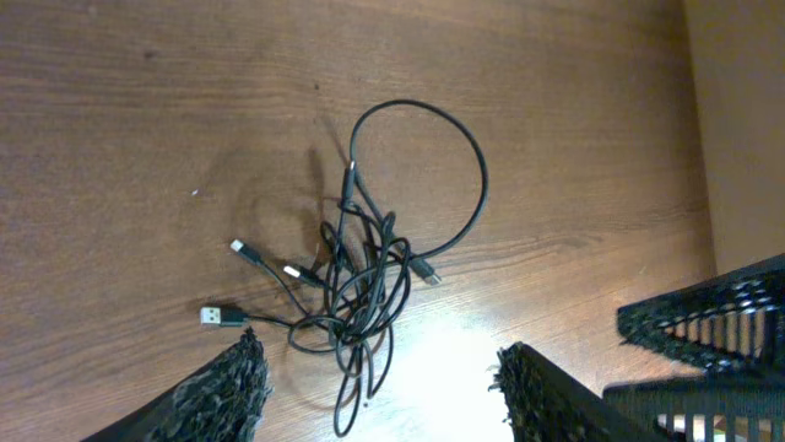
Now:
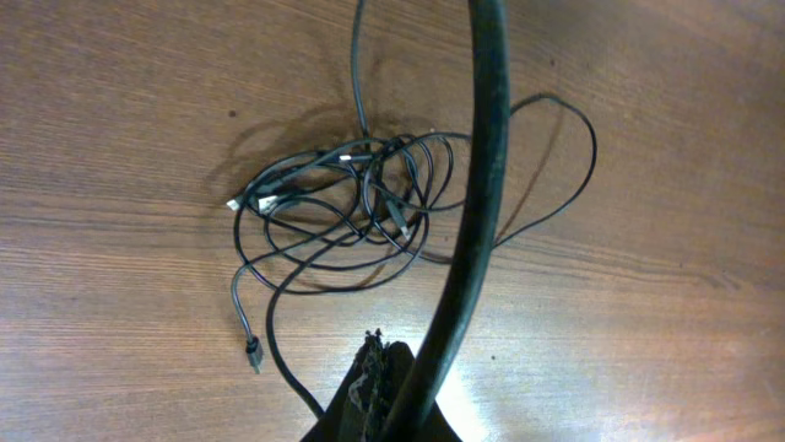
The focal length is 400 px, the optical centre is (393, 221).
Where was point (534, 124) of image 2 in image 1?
[319, 152]
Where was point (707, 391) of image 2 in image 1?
[612, 346]
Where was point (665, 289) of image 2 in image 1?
[530, 266]
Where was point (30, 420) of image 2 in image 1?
out of view
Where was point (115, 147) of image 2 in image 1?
out of view
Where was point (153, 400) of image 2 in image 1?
out of view
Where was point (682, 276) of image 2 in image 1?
[543, 249]
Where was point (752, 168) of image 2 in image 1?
[568, 129]
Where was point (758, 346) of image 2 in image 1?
[642, 286]
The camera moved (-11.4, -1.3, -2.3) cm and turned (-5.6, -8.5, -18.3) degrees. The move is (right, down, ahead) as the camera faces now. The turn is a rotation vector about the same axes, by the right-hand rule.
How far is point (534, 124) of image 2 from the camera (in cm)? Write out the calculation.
In image 1: (319, 152)
Lens distortion: small
Corrected for the turn = (319, 152) rotated by (5.6, 8.5, 18.3) degrees = (409, 102)
Parallax in x = 409 - 534 = -125 px
Pixels from centre = 409 - 393 = 16 px
Depth = (focal length · move right - pixels from centre · move ahead) / parallax = (400 · (-11.4) - 16 · (-2.3)) / (-125) = (-4560 - (-36.8)) / (-125) = -4523.2 / (-125) = 36.2 cm
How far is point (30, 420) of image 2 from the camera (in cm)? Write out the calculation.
In image 1: out of view, so can't triangulate
Estimated depth ≈ 25.1 cm
